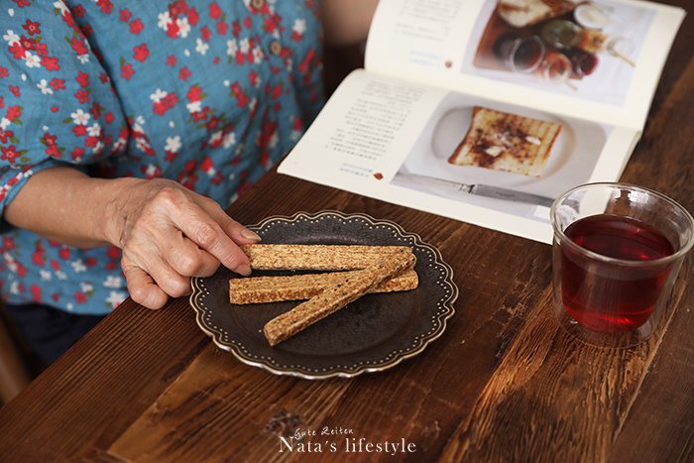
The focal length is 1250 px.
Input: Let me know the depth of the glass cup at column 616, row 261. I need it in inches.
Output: 27.8 in
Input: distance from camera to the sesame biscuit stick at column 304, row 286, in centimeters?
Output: 75.1 cm
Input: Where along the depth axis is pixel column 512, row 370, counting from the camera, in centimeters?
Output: 72.3 cm
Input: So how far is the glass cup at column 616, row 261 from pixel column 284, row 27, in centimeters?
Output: 45.0 cm
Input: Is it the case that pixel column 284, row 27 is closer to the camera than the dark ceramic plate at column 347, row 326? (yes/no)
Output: No
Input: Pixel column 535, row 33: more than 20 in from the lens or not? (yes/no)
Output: Yes
